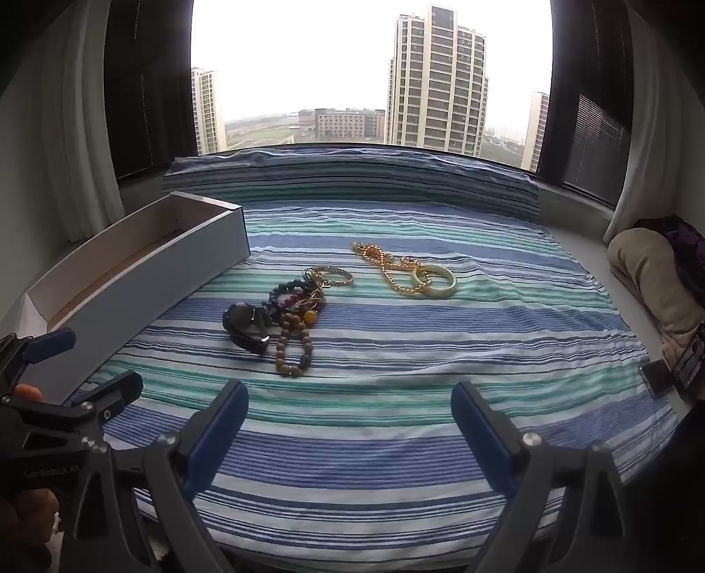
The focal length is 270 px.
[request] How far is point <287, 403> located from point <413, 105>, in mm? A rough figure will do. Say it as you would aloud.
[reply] eight hundred eighty-five millimetres
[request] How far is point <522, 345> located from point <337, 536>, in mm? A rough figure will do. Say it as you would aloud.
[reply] three hundred thirty-seven millimetres
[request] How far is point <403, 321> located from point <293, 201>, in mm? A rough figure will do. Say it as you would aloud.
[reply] five hundred three millimetres
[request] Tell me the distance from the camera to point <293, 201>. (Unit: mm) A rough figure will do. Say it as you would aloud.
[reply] six hundred ninety-seven millimetres
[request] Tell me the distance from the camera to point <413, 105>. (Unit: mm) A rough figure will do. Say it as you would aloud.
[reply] six hundred seventy-four millimetres
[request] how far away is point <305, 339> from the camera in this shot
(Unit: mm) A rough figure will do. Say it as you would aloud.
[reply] three hundred thirty-four millimetres
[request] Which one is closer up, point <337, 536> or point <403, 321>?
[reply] point <337, 536>
